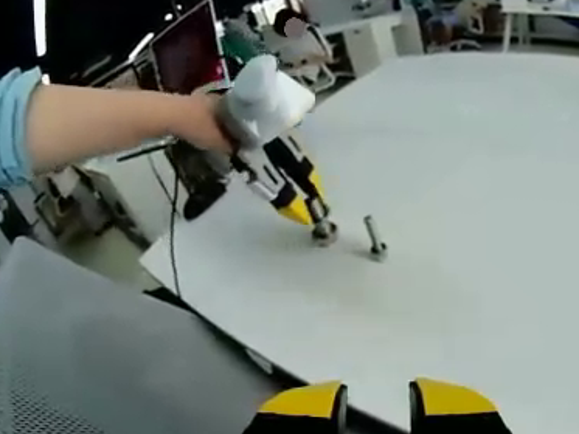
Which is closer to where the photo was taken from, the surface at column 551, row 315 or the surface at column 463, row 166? surface at column 551, row 315
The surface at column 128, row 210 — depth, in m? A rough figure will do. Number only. 2.09
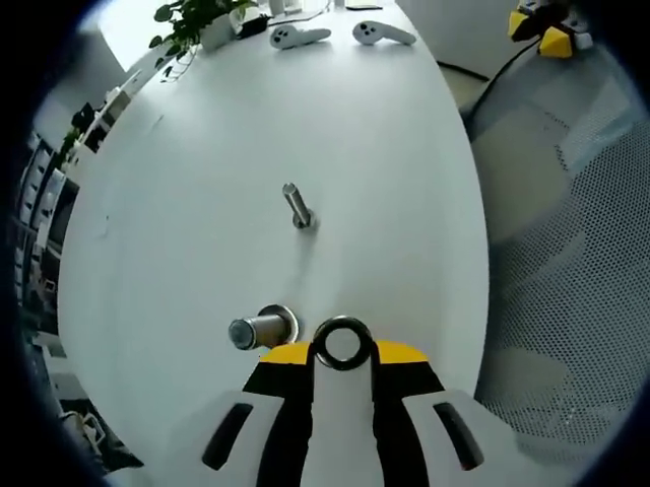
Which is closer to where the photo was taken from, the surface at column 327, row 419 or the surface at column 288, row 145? surface at column 327, row 419
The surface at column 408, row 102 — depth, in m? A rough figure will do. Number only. 0.23
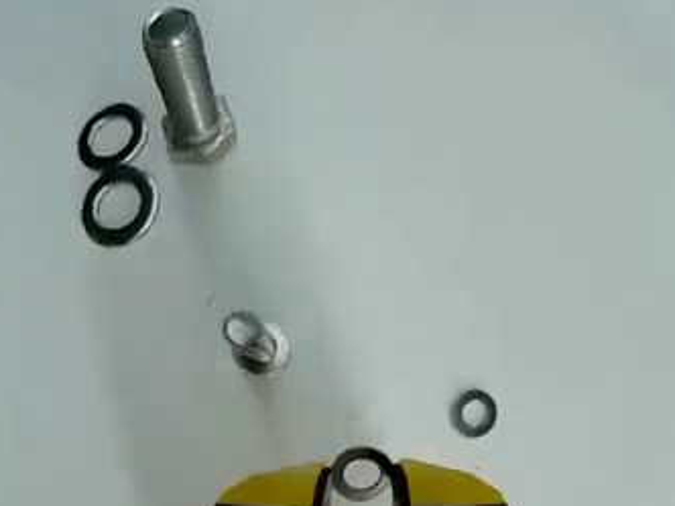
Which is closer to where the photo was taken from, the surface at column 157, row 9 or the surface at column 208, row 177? surface at column 208, row 177
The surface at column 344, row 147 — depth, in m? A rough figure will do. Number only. 0.18
